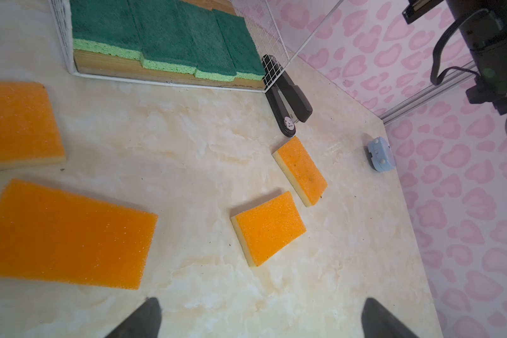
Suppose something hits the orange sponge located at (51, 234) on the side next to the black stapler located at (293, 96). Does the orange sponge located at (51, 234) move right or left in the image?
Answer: left
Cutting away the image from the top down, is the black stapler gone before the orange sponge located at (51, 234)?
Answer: yes
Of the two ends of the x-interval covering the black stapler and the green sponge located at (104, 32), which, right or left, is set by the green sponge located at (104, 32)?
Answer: left
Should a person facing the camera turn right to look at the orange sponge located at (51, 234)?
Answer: yes
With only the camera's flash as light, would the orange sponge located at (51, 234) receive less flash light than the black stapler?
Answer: no
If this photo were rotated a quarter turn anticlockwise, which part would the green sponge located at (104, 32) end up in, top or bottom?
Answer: bottom
